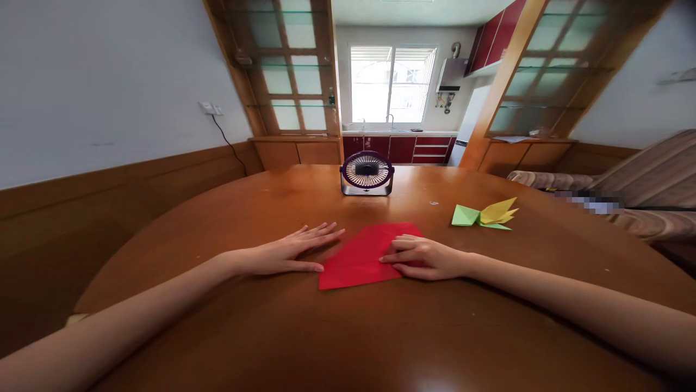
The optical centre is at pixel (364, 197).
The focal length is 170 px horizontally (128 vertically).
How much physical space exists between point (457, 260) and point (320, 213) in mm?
330

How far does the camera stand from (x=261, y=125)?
5.747ft

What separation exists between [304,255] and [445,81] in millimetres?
4057

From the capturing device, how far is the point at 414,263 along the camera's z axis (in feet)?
0.897

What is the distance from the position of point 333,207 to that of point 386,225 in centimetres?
17.5

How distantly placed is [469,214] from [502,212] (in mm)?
67

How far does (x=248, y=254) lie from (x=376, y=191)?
410 millimetres

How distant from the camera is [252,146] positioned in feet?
5.361

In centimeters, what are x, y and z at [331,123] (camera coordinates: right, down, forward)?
(-32.9, -98.6, 174.3)

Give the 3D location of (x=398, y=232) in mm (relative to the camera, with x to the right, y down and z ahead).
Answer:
(74, 100, 366)

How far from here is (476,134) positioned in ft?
6.187

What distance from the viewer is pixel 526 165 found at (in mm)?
1865

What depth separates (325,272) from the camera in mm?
275

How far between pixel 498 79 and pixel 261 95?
214.3 centimetres

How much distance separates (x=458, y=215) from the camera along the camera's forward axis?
429mm

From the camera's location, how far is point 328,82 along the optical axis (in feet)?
5.069

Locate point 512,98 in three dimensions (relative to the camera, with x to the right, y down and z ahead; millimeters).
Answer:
(1362, -1205, 1590)

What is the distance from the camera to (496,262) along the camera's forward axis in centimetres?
25.3
